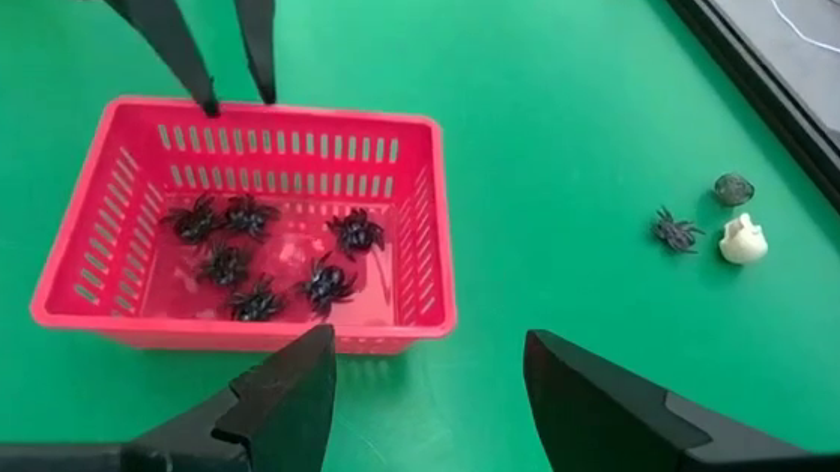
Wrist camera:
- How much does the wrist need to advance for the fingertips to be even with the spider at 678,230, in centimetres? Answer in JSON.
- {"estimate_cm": 18.8}
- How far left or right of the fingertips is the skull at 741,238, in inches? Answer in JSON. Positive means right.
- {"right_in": 7.7}
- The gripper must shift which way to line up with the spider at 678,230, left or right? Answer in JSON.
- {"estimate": "right"}
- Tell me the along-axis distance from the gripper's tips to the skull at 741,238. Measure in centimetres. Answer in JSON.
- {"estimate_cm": 17.3}
